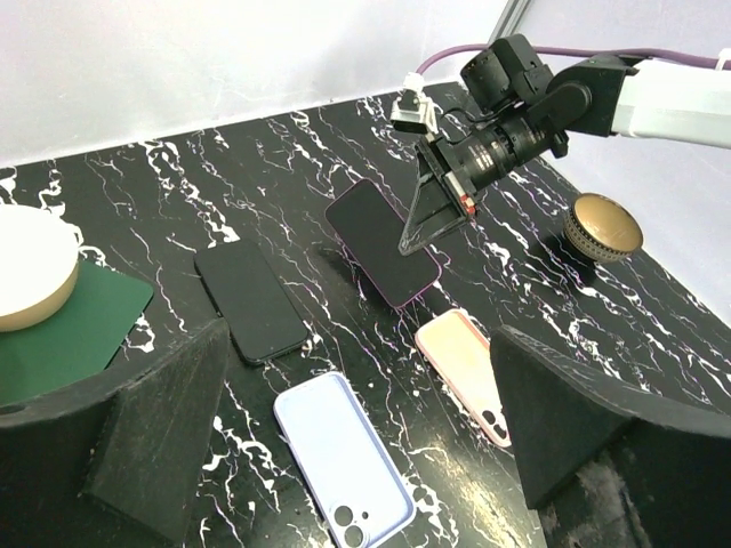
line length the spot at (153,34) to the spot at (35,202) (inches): 8.7
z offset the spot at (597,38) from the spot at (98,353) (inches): 12.8
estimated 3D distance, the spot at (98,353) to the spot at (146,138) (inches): 11.8
